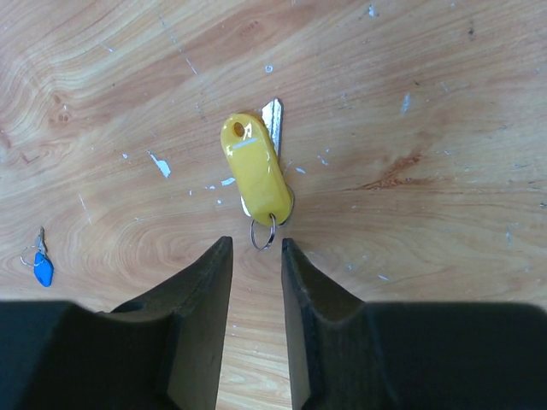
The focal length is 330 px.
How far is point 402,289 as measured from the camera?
0.132 meters

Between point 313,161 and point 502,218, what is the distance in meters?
0.066

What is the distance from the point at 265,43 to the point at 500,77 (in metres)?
0.075

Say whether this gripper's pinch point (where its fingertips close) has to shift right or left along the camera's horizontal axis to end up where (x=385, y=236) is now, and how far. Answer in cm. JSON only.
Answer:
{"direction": "right", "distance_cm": 5.0}

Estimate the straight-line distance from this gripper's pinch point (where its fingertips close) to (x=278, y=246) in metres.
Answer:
0.012

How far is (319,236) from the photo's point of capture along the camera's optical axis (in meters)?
0.142

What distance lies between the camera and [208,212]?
169mm

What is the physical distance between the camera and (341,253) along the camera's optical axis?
0.457 ft

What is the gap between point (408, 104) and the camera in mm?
105

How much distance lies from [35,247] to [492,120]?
353 mm

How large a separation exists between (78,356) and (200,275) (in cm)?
6.3

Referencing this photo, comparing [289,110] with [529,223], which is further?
[289,110]

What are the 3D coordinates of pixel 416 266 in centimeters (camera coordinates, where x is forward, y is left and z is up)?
(12.5, -5.5, -2.4)

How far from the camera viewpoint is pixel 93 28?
16.0cm

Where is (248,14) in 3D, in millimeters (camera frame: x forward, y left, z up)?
(119, 8, 68)

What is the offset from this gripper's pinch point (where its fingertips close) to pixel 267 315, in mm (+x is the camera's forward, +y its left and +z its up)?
(29, -4, -41)

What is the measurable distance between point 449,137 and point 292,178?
5.9 centimetres

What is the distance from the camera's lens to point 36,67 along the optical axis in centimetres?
19.4

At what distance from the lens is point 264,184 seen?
139 mm

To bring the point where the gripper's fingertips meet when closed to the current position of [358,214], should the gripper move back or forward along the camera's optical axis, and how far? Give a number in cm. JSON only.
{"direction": "back", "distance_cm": 2.0}

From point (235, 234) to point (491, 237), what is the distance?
0.352 feet

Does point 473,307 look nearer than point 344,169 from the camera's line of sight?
Yes

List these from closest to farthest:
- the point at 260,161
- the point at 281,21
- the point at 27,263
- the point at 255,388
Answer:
1. the point at 281,21
2. the point at 260,161
3. the point at 255,388
4. the point at 27,263

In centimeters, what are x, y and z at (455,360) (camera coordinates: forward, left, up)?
(3.0, -1.7, -1.4)

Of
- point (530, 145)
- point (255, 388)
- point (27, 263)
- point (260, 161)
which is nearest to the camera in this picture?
point (530, 145)

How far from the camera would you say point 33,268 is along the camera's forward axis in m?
0.313

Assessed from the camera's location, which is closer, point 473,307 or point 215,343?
point 473,307
